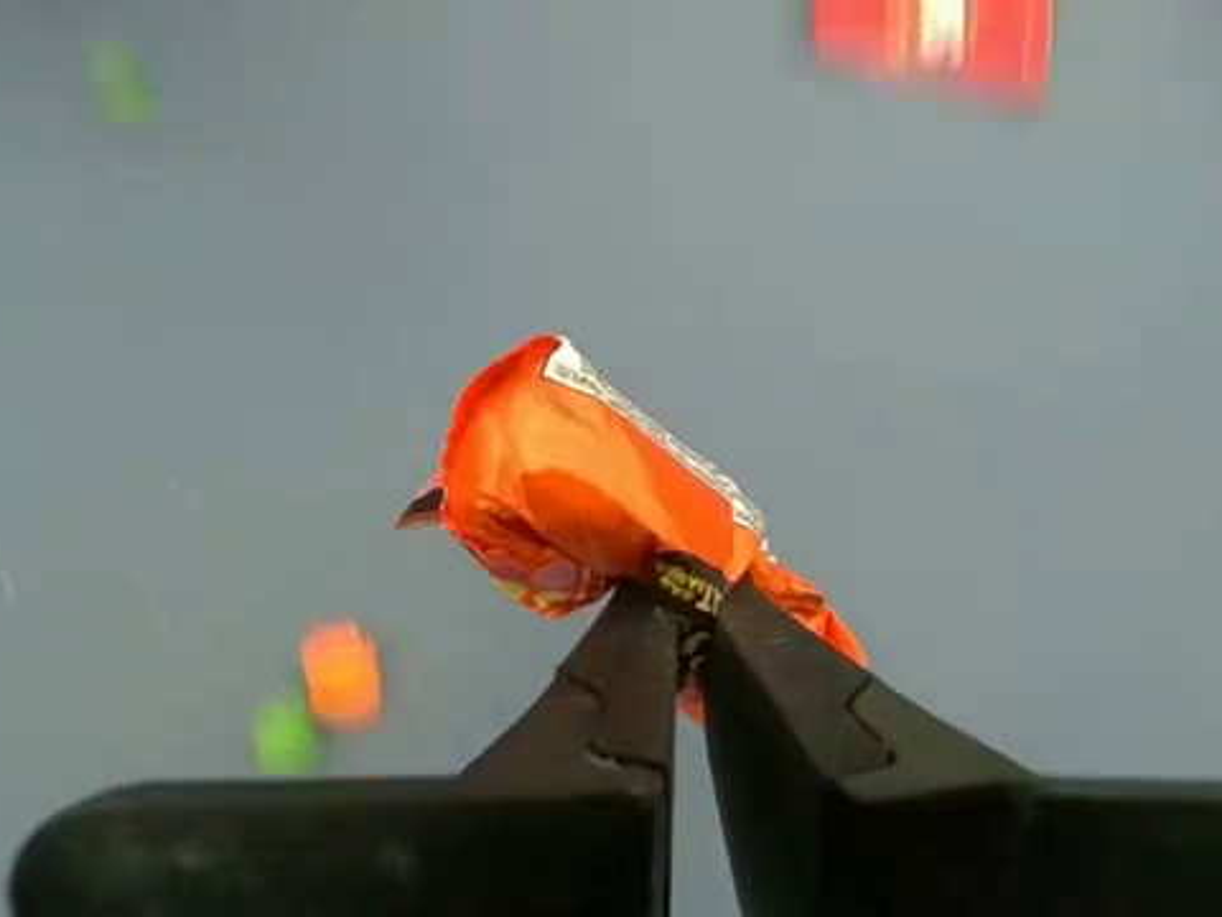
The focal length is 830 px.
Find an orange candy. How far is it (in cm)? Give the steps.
Location: (337, 650)
Edges: (341, 622), (341, 727)
Size in pixels = 727 − 622 = 105 px
Actual size ≈ 2.3 cm
Distance = focal length × actual size / size in pixels = 830 × 2.3 / 105 = 18.2 cm
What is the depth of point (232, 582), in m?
0.190
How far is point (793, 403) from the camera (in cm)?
21.4
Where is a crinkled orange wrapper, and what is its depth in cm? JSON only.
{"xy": [579, 500], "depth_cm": 9.5}
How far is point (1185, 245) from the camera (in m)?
0.239
